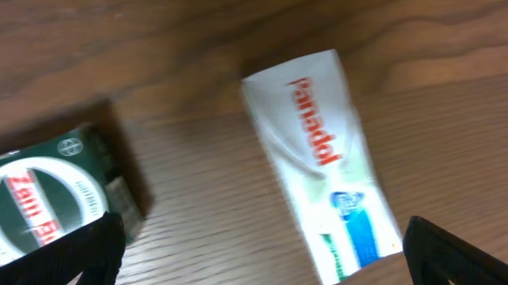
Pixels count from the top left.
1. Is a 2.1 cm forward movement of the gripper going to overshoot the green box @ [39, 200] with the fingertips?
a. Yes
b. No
b
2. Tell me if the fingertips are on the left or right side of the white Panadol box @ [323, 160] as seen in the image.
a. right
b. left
b
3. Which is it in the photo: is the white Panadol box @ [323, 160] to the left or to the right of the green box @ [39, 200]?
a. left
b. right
b
